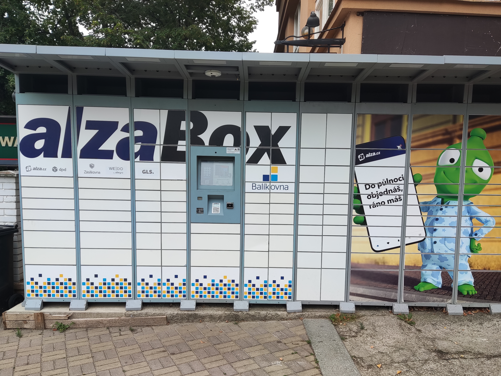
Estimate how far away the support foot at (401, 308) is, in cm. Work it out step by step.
Opposite edges: (392, 308), (408, 308)
Actual size ≈ 18.1 cm
Size in the image = 408 - 392 = 16 px
Focal length ≈ 400 px
Distance from the camera = focal length × actual size / size in the image = 400 × 18.1 / 16 = 452.5 cm
